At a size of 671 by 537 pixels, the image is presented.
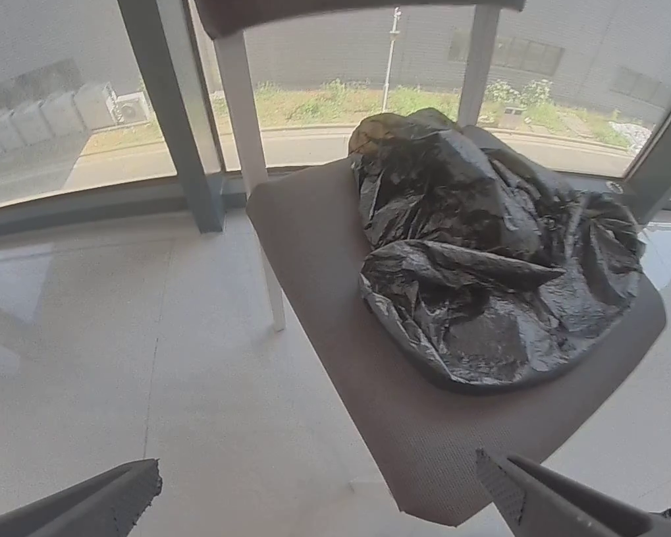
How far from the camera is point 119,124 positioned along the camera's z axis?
0.732m

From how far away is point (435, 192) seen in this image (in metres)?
0.300

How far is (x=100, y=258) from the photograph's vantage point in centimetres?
80.9

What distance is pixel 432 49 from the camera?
70.1 cm

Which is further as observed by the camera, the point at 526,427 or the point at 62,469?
the point at 62,469

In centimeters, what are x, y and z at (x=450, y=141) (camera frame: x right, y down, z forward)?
(10.3, -11.3, 28.9)

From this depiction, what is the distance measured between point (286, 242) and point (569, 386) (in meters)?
0.283

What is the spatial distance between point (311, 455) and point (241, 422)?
152mm

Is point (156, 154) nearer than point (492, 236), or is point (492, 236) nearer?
point (492, 236)

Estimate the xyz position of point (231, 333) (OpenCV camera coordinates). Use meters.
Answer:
(-0.229, 0.143, 0.720)

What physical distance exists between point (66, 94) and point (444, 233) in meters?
0.895

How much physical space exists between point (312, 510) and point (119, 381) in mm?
488

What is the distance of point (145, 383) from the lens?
0.640 metres

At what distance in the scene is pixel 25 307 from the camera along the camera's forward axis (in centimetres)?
70.2

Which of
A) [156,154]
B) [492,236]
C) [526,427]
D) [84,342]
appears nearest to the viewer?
[526,427]

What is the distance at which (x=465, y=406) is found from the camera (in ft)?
0.781

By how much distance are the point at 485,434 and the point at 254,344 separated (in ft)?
1.848

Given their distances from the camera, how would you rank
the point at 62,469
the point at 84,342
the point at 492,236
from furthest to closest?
the point at 84,342, the point at 62,469, the point at 492,236

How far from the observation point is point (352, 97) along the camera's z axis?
0.781 meters

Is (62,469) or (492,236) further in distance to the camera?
(62,469)

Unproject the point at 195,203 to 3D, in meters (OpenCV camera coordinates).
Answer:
(-0.335, -0.160, 0.774)

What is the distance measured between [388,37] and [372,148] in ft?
1.647

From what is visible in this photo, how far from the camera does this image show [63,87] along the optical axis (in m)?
0.608
